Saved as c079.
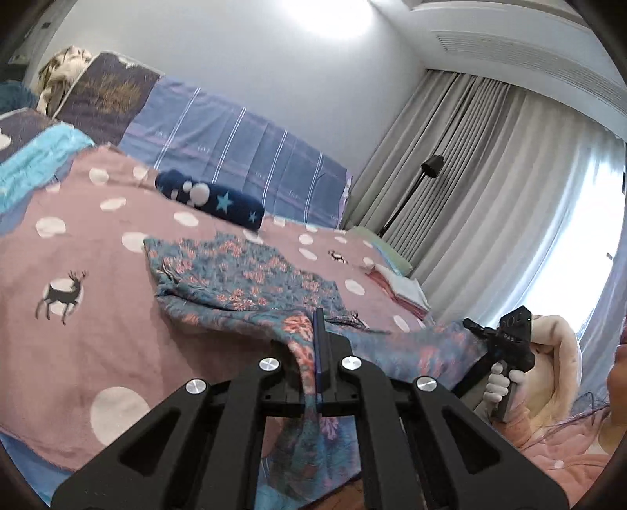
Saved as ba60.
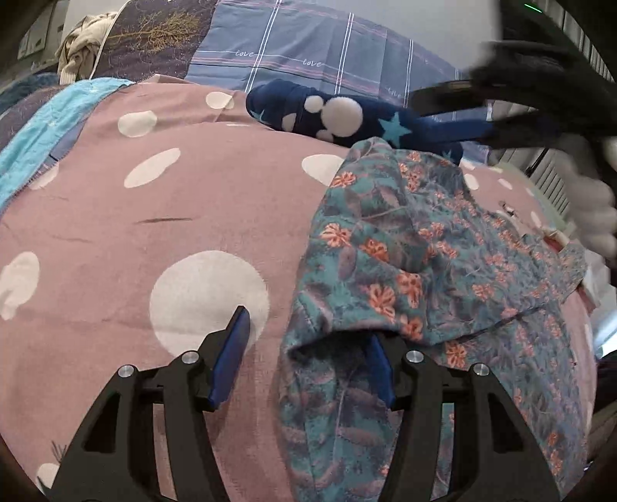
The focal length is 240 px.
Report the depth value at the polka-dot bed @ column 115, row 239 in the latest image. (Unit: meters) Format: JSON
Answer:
{"estimate_m": 0.13}
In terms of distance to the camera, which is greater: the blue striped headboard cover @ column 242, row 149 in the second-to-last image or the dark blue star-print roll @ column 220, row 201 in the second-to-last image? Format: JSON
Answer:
{"estimate": "blue striped headboard cover"}
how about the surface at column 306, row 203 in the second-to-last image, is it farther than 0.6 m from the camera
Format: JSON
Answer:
{"estimate": true}
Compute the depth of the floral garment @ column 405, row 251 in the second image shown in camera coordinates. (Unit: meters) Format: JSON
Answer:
{"estimate_m": 0.12}
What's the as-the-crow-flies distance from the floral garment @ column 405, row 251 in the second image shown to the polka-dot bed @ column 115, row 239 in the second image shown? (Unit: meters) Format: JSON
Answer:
{"estimate_m": 0.19}
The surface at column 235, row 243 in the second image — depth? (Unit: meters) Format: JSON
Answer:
{"estimate_m": 0.15}
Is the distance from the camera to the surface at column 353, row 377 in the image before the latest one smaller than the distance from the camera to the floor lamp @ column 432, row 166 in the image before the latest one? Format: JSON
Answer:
{"estimate": true}
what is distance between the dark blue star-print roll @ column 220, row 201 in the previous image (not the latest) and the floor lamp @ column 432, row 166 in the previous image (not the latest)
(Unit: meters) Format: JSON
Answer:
{"estimate_m": 1.30}
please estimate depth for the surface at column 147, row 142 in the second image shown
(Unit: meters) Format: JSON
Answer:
{"estimate_m": 0.25}
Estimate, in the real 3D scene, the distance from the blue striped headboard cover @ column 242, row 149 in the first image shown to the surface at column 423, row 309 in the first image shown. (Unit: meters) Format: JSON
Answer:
{"estimate_m": 1.20}
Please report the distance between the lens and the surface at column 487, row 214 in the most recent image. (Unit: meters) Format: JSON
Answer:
{"estimate_m": 0.32}
